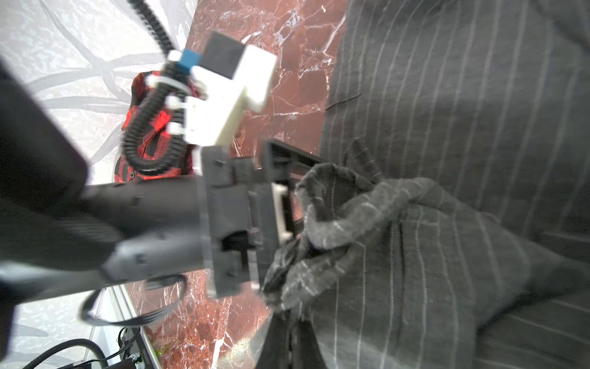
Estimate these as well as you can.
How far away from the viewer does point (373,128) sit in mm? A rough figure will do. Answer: 165 millimetres or so.
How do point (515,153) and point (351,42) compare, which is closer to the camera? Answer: Point (515,153) is in front.
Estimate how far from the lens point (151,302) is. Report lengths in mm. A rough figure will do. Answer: 400 millimetres.
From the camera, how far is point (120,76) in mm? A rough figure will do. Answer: Roughly 493 millimetres from the viewpoint.
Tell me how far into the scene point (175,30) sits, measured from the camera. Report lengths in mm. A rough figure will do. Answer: About 546 millimetres from the camera.
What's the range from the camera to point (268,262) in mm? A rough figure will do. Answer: Depth: 86 millimetres.
